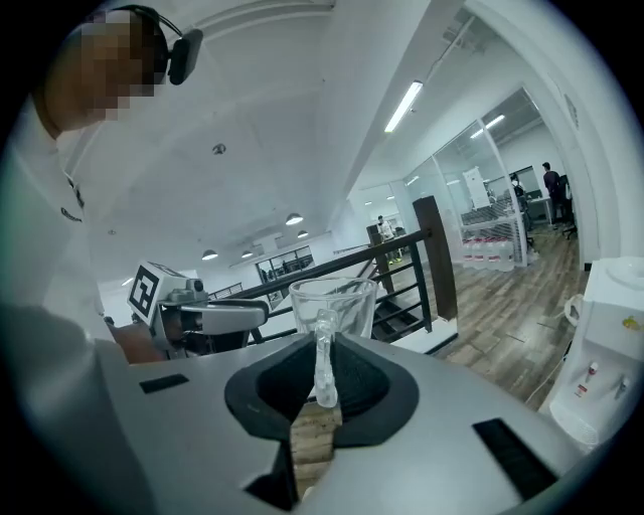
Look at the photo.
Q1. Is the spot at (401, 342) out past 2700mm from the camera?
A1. no

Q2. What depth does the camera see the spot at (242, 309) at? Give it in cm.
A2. 16

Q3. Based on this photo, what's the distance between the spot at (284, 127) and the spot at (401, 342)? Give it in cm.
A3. 373

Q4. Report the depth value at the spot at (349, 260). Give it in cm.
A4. 108

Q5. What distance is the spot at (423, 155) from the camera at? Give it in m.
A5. 2.57

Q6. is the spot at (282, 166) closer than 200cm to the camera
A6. no

